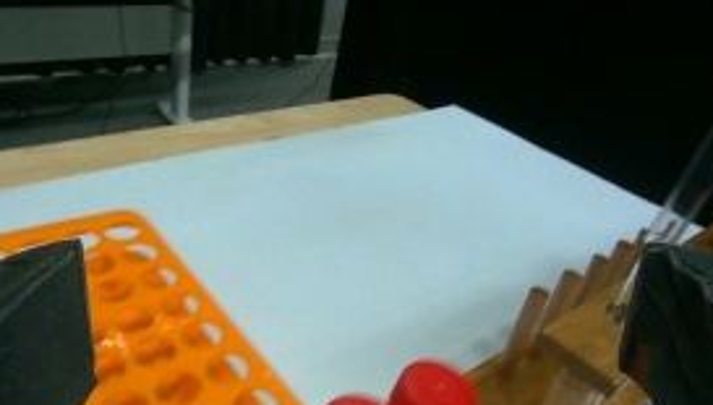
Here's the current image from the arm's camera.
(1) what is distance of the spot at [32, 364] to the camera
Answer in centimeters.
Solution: 6.7 cm.
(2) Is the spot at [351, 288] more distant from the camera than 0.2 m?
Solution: Yes.
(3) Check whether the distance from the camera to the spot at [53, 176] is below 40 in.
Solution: Yes.
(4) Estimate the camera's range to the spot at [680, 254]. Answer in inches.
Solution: 3.3 in.
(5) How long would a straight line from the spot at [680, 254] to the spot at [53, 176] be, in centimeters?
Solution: 46.2 cm.
